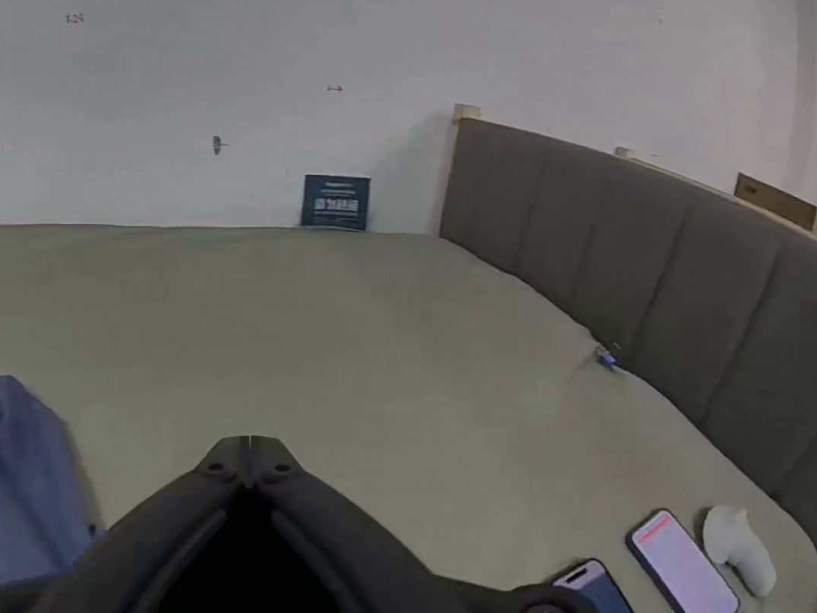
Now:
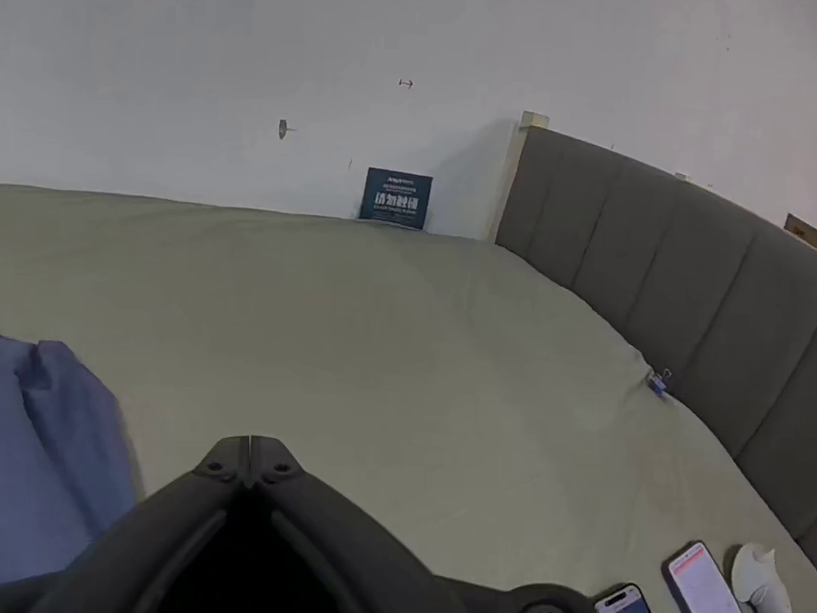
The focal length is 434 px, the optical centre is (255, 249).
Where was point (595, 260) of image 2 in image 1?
[534, 243]
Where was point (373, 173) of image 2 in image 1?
[310, 180]
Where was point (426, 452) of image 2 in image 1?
[370, 447]
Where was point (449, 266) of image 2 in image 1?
[390, 264]
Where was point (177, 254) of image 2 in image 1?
[122, 279]
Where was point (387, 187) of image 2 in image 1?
[326, 192]
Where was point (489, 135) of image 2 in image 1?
[423, 131]
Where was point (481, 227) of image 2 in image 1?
[423, 221]
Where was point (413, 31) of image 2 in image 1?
[339, 38]
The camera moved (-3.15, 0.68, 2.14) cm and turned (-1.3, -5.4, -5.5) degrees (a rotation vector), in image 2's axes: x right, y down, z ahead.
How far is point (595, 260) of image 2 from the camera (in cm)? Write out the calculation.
In image 1: (534, 243)
Lens distortion: too large to triangulate
Depth by eye ≈ 63.7 cm
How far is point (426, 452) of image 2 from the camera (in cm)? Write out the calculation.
In image 1: (370, 447)
Lens distortion: too large to triangulate
Depth by eye ≈ 36.5 cm
